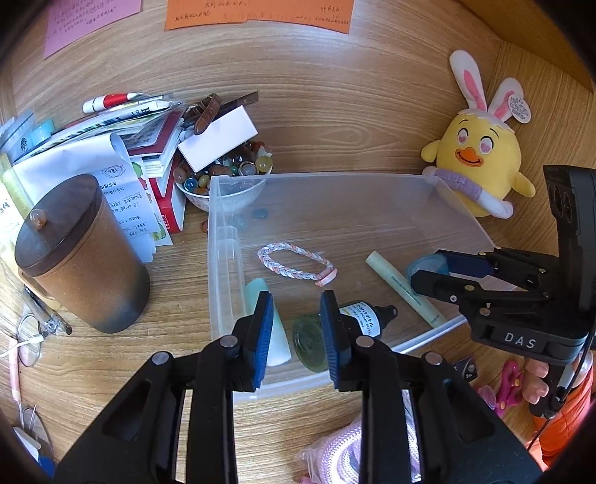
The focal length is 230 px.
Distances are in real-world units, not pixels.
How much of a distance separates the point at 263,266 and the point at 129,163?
5.99 inches

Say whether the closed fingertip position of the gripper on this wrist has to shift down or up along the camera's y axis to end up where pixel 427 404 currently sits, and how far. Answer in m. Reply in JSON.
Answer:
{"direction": "down", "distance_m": 0.016}

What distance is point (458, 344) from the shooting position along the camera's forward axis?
6.93 inches

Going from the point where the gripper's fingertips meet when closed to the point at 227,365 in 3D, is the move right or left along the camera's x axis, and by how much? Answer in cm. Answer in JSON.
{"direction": "left", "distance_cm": 2.3}

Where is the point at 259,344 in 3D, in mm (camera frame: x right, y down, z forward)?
(-14, 38, 77)

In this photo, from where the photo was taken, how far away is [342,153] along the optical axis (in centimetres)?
32.7

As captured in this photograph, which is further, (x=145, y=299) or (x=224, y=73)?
(x=224, y=73)

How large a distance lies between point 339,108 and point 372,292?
23.8 centimetres

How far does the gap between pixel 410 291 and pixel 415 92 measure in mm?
295

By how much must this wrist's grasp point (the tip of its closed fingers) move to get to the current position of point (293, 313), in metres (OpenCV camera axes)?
(-0.003, 0.028, 0.059)

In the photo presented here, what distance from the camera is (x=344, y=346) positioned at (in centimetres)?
7.5

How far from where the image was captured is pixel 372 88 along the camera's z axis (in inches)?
9.93

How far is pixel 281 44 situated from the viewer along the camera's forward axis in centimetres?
18.7

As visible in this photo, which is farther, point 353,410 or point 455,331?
point 455,331

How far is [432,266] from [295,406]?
0.155 meters

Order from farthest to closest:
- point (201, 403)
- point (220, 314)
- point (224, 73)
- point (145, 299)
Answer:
1. point (224, 73)
2. point (145, 299)
3. point (220, 314)
4. point (201, 403)

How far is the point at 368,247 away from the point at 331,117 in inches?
7.11

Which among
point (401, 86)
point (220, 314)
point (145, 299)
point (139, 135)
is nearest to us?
point (220, 314)

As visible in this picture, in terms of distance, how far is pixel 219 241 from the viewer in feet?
0.479

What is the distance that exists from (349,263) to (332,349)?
15.9cm

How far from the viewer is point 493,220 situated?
0.329 metres

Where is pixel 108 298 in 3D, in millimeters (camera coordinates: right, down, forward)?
(-140, 43, 123)

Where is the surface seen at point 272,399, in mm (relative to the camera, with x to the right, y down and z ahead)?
(-19, 119, 141)

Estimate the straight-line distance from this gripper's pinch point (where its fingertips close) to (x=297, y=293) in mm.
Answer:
73

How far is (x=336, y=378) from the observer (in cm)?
7.0

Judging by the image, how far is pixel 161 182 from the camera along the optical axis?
0.579ft

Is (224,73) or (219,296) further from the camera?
(224,73)
